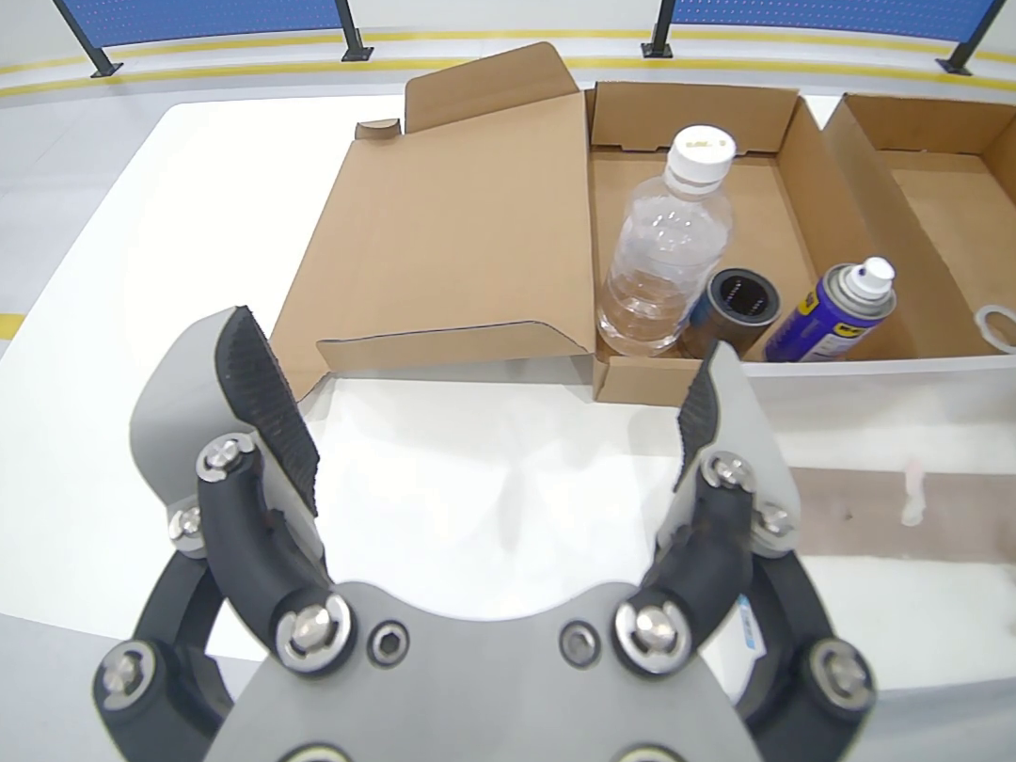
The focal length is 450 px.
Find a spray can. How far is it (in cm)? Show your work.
Pixel: (850, 300)
Opposite edges: (810, 293), (858, 342)
Span in pixels = sqrt((858 - 810)^2 + (342 - 293)^2) = 69 px
Physical span: about 4.4 cm
Depth = focal length * physical span / span in pixels = 450 * 4.4 / 69 = 28.7 cm
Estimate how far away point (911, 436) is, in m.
0.319
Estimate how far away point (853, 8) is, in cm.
190.5
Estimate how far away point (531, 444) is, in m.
0.333
